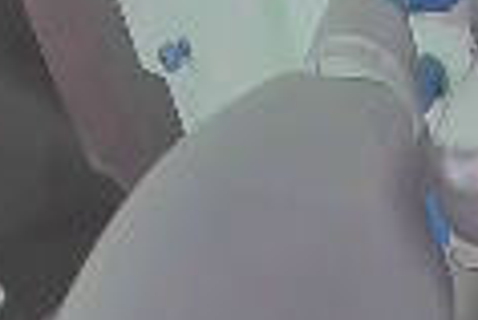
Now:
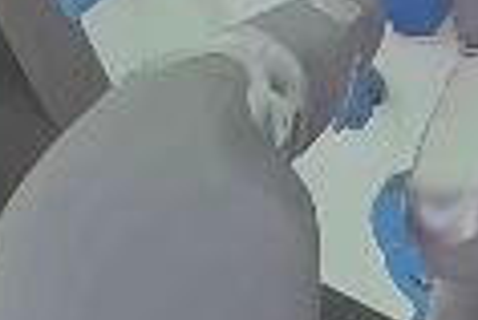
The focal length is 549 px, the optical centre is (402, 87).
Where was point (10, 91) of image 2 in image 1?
[20, 70]
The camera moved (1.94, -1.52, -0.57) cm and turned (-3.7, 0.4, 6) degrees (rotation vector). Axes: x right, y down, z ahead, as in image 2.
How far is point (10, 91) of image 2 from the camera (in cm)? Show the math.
In image 1: (20, 70)
Lens distortion: too large to triangulate
Estimated depth ≈ 106.4 cm
